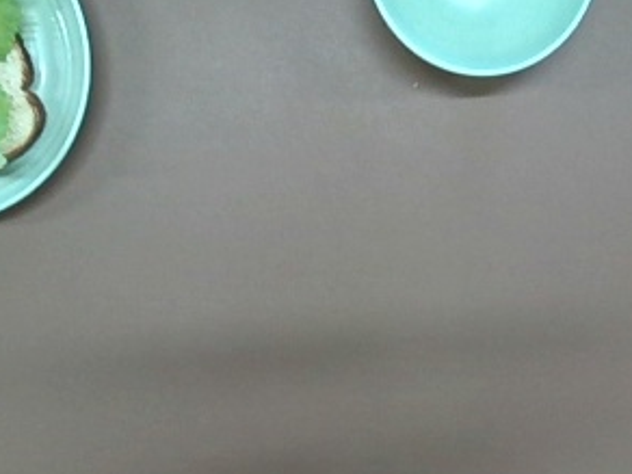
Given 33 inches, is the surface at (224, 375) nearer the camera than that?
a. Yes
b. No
a.

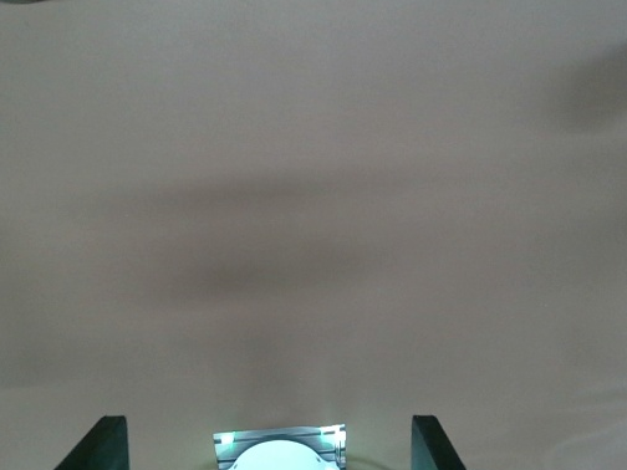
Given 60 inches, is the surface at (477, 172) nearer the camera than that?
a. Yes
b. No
a.

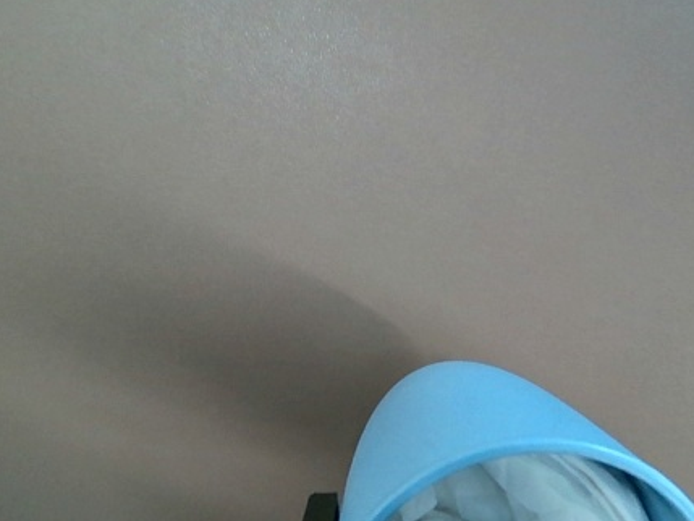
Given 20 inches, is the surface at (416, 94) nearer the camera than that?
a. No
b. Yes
b.

